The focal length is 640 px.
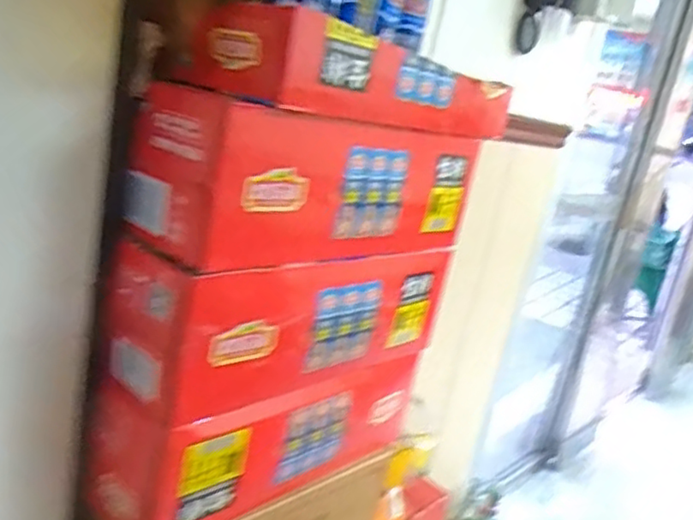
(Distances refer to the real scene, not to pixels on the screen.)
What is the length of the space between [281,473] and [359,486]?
0.157 m

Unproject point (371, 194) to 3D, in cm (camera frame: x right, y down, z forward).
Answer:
(2.4, -6.6, 63.8)

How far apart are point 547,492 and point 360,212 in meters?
2.261

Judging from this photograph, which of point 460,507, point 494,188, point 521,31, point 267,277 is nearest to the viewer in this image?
point 267,277

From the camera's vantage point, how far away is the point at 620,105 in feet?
7.849

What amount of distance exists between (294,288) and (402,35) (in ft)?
0.872

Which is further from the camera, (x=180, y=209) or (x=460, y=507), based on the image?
(x=460, y=507)

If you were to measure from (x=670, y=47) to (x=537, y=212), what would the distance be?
1.097 m

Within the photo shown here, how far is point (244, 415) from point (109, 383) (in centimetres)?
12.6

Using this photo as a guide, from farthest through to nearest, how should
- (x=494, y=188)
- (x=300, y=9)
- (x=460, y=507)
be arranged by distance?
(x=460, y=507)
(x=494, y=188)
(x=300, y=9)

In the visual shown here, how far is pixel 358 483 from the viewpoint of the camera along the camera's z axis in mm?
794

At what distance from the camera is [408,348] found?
2.598ft

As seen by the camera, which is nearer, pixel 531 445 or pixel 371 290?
pixel 371 290

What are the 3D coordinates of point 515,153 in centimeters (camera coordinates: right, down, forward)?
(40.6, -25.6, 155.7)

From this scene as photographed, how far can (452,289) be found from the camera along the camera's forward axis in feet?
5.403

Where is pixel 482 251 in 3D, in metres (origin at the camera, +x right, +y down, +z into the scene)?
(0.345, -0.022, 1.637)

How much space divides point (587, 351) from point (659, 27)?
123.7 cm

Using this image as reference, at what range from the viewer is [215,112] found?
1.562 ft

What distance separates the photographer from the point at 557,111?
5.616ft

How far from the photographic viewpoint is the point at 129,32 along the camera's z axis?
0.501m

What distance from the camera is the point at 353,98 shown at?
1.847ft

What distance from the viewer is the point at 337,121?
0.563m

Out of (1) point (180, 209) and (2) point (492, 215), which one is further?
(2) point (492, 215)
